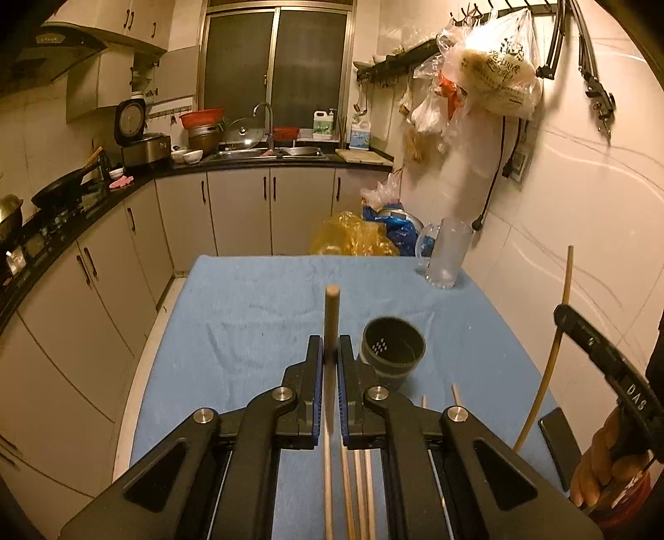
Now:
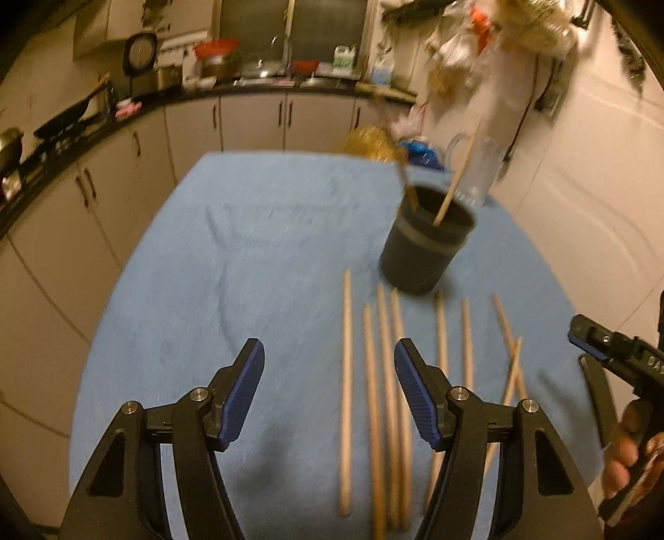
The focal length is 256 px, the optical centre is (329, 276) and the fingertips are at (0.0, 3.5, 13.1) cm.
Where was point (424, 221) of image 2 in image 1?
[380, 362]
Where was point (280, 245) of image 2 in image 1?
[272, 366]
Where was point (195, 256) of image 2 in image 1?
[204, 377]
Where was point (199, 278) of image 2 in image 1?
[211, 395]
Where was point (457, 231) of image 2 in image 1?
[407, 365]
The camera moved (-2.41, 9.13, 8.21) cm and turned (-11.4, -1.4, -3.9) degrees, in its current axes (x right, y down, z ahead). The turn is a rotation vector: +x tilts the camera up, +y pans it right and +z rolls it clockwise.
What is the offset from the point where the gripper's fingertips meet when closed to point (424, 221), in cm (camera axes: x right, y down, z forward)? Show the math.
Match in image 1: (380, 362)
Lens distortion: too large to triangulate
Depth by eye ~ 21.1 cm
Right of the camera ~ 8.4 cm
Down from the camera ~ -4.9 cm
Offset = (right, down, depth) - fingertips = (8.4, -4.9, 21.1) - (0.0, 3.5, 13.1) = (8.4, -8.4, 8.0) cm
Would the fingertips close on that exact spot? no
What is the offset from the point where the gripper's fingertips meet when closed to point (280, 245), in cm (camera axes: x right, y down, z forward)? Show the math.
Match in image 1: (272, 366)
Lens distortion: too large to triangulate
Depth by eye ~ 30.6 cm
Right of the camera ~ -6.0 cm
Down from the camera ~ -3.8 cm
Offset = (right, down, depth) - fingertips = (-6.0, -3.8, 30.6) - (0.0, 3.5, 13.1) = (-6.0, -7.3, 17.5) cm
Would the fingertips close on that exact spot? no
